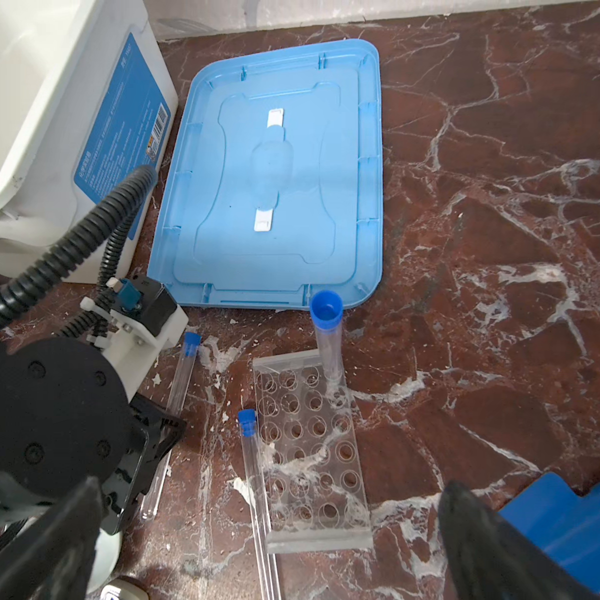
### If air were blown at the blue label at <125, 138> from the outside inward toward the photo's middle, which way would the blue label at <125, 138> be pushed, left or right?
right

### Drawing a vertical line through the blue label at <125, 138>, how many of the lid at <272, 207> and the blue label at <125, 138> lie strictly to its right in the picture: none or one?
one

